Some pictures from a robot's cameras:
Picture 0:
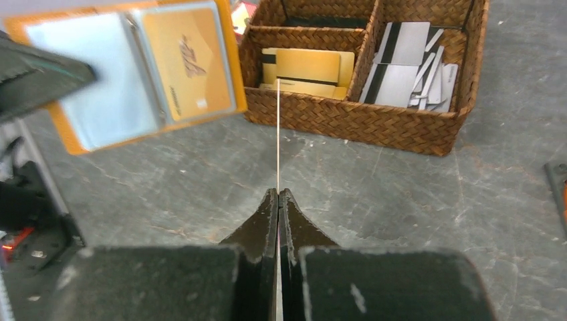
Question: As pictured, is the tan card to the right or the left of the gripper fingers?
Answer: left

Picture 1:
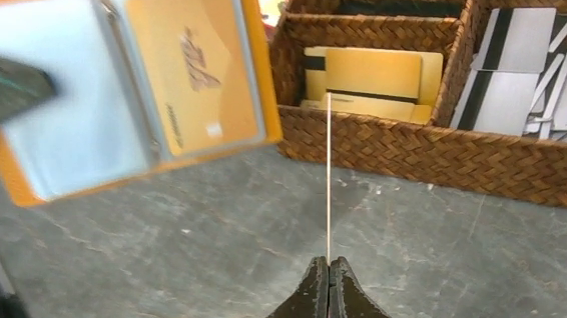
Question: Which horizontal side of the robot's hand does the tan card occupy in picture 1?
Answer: left

